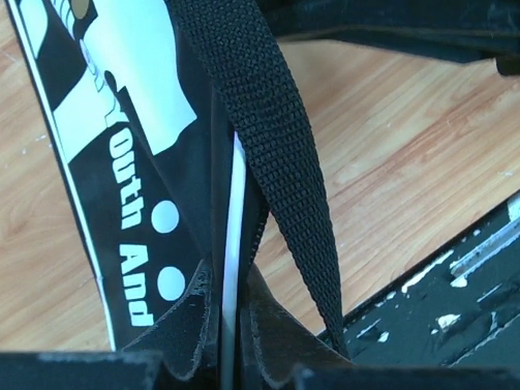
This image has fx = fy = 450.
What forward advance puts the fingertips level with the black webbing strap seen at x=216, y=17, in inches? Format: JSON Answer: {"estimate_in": 0.9}
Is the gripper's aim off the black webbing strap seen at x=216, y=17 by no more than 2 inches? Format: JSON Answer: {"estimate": false}
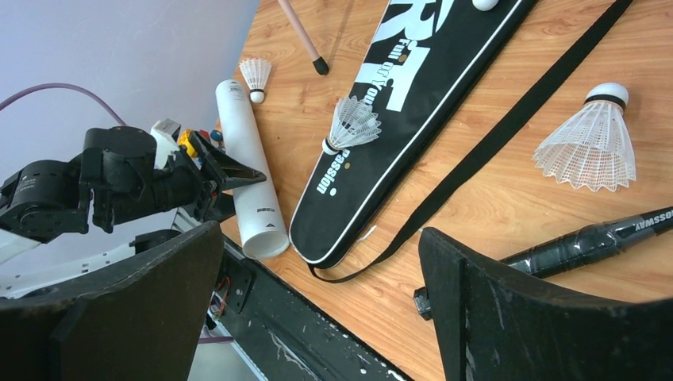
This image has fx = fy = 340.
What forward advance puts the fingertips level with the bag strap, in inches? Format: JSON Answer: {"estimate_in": 6.7}
